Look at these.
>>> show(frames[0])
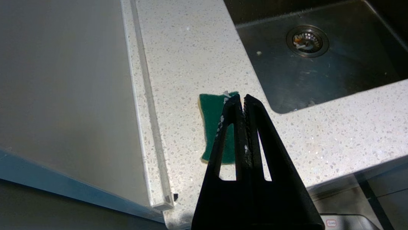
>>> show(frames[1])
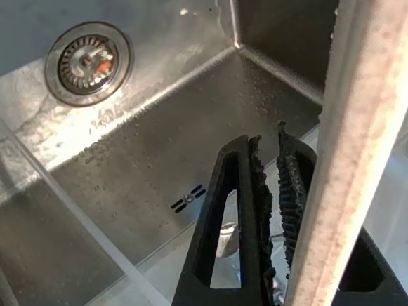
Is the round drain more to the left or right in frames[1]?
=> left
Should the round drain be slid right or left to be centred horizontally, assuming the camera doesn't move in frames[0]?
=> left
